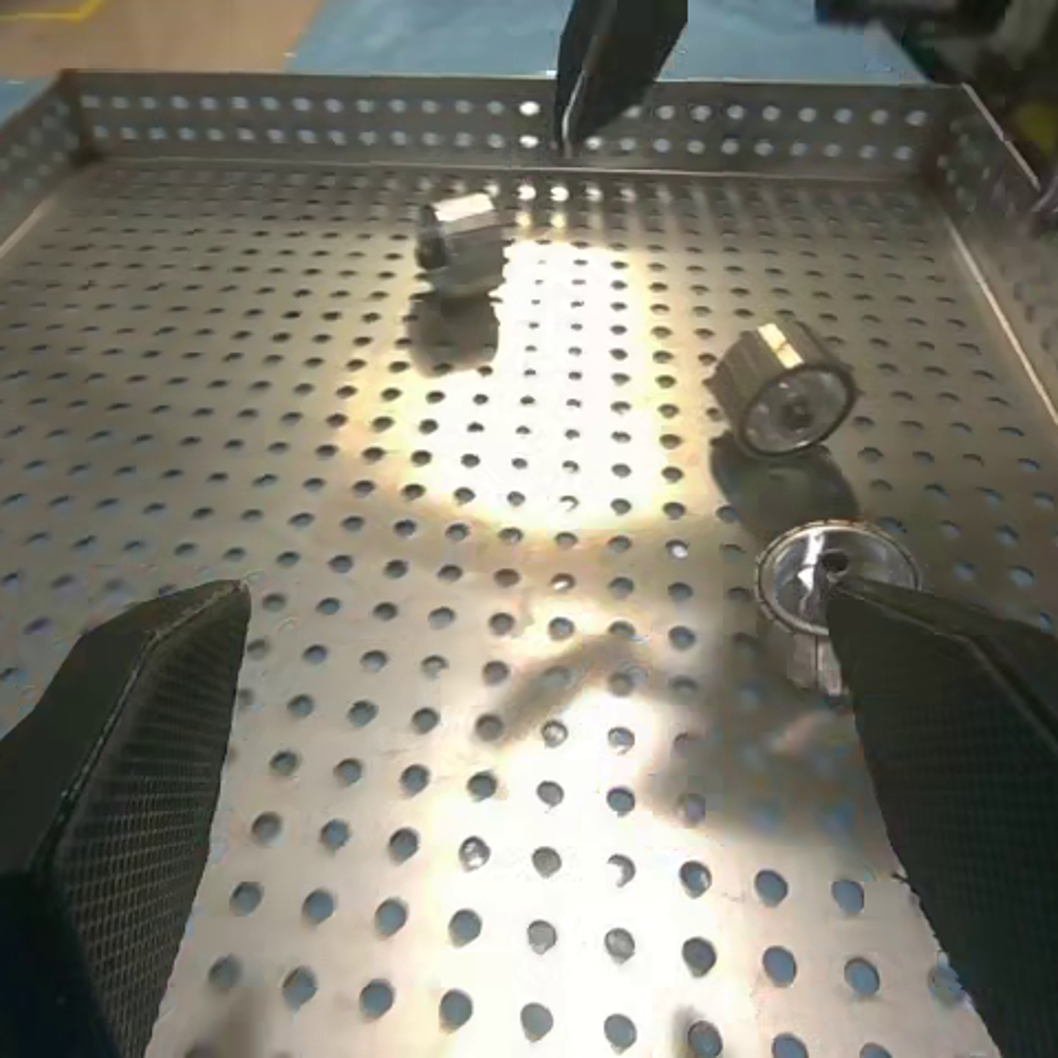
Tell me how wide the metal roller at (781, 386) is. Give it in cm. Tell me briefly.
The breadth of the metal roller at (781, 386) is about 3.7 cm.

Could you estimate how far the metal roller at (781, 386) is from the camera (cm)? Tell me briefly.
Along the camera's viewing axis, the metal roller at (781, 386) is 23.9 cm out.

